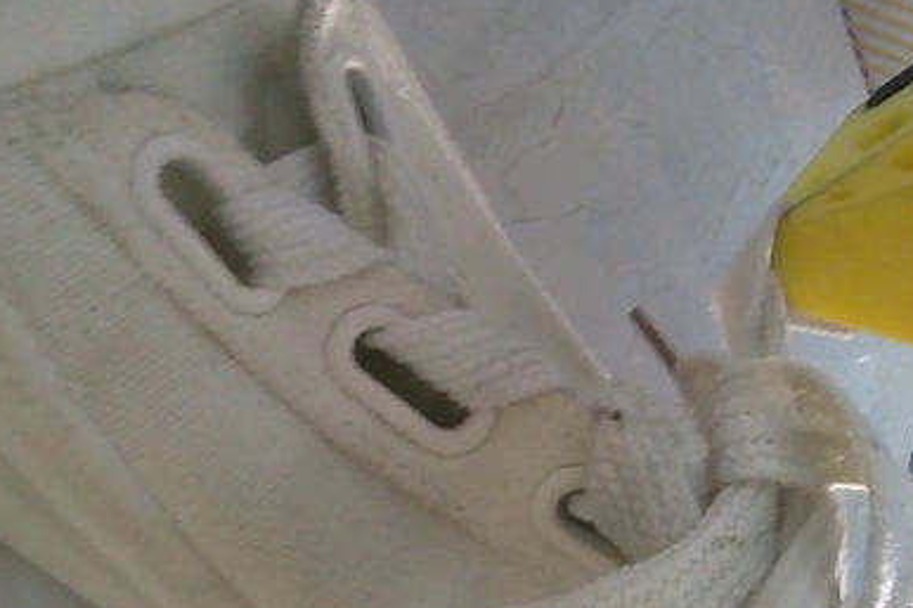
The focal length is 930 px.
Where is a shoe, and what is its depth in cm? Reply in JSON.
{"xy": [81, 169], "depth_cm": 10.0}
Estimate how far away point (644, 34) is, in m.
0.310
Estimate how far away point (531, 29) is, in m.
0.259
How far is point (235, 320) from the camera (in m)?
0.111
